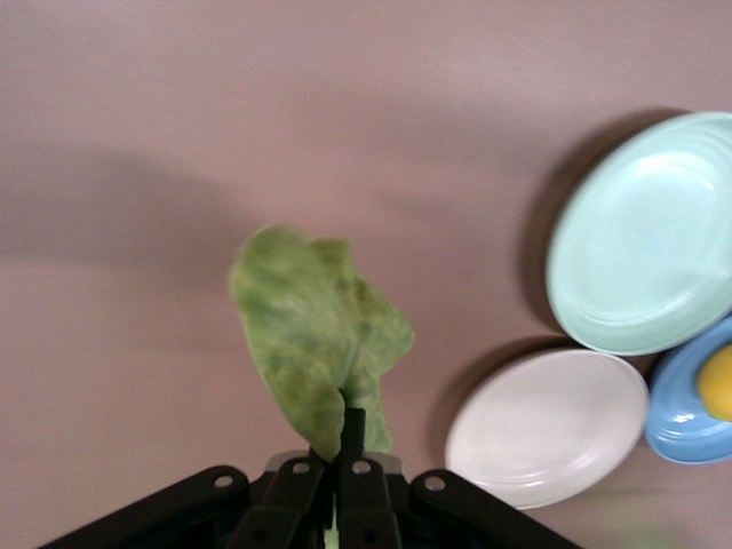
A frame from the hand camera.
Please report how much more distance separates the camera from pixel (66, 431) than from pixel (276, 519).
a: 15.7 centimeters b: 26.3 centimeters
Answer:
b
Please report how much more distance separates the camera from pixel (575, 100) than from pixel (251, 52).
a: 8.6 centimeters b: 2.3 centimeters c: 4.4 centimeters d: 1.2 centimeters
Answer:
c
Please report how much more distance separates the camera from pixel (191, 29) than from pixel (291, 337).
a: 2.5 centimeters b: 4.7 centimeters c: 1.3 centimeters d: 8.7 centimeters
Answer:
d
Work out how far pixel (29, 246) is from the camera's viewpoint.
a: 19.4 centimeters b: 28.7 centimeters
Answer:
b
What is the true 3D distance from pixel (191, 29) to pixel (575, 100)?
a: 6.3 centimeters b: 12.6 centimeters c: 25.2 centimeters d: 50.3 centimeters
Answer:
c
How far is pixel (276, 519) away from pixel (291, 337)?
a: 12.2 centimeters b: 7.8 centimeters
Answer:
b
Calculate the distance from pixel (66, 431) to pixel (251, 52).
a: 172.1 centimeters b: 32.6 centimeters c: 56.7 centimeters d: 98.8 centimeters
Answer:
b
